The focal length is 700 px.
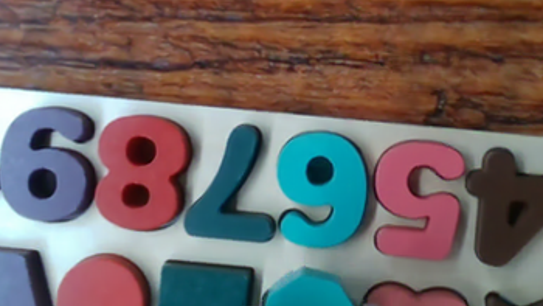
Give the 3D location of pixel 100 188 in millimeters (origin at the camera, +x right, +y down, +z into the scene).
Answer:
(-69, 14, 290)

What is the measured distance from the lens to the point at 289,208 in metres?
0.288

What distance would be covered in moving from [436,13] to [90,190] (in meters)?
0.160

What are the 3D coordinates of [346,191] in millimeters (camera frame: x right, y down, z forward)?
(30, 15, 278)

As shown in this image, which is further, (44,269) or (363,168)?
(44,269)

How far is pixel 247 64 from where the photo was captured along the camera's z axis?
295 millimetres

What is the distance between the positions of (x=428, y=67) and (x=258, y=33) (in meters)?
0.073

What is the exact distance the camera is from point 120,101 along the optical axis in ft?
0.976

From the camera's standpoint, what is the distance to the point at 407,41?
288 millimetres

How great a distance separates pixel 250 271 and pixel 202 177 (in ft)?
0.140

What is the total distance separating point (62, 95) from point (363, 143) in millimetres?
127

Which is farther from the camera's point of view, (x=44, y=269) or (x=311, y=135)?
(x=44, y=269)

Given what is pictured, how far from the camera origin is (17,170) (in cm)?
29.2

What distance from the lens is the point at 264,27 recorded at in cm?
29.4

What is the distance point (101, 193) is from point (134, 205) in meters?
0.014

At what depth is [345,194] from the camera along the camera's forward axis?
278 millimetres

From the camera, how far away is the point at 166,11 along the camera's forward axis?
298 millimetres

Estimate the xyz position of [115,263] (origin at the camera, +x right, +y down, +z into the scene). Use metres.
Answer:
(-0.063, 0.044, 0.292)

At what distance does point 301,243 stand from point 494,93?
101mm

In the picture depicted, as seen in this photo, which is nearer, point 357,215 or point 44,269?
point 357,215

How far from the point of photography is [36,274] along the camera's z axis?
298 millimetres
